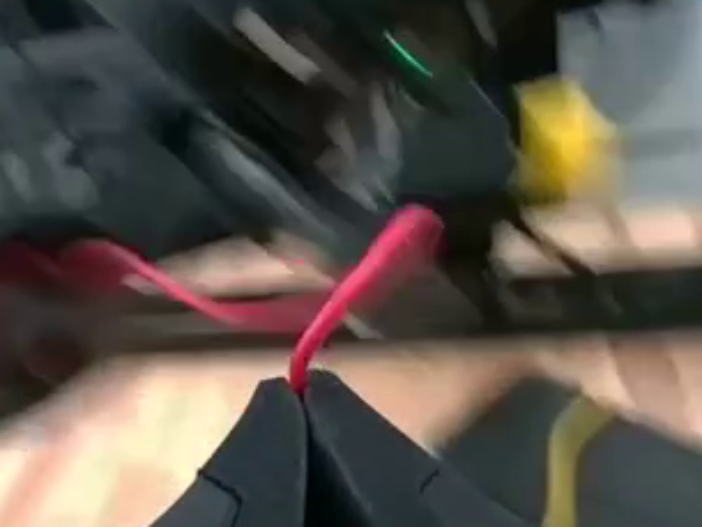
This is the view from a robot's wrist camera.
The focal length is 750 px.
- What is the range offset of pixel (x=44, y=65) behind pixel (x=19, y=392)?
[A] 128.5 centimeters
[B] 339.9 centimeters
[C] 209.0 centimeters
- C
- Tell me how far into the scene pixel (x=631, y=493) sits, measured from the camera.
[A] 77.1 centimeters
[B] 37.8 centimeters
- B
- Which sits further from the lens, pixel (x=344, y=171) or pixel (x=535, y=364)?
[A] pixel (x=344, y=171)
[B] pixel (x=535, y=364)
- B
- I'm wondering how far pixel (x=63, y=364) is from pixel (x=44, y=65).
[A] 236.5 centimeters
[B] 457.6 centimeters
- A
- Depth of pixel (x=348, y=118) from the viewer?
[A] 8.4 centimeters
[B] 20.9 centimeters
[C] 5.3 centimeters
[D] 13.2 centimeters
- B
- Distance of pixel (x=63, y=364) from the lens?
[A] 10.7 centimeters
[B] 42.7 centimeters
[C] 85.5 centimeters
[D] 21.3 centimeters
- D
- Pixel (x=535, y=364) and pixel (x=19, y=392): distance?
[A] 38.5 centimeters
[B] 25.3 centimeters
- A
